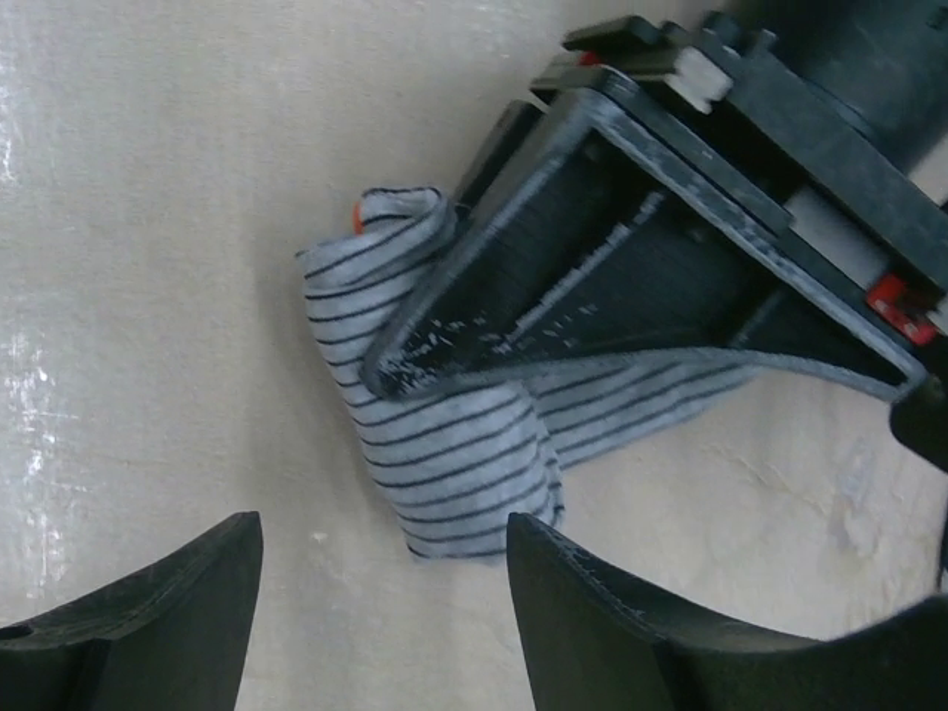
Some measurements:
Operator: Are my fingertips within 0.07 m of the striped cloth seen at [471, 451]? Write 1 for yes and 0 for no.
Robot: 1
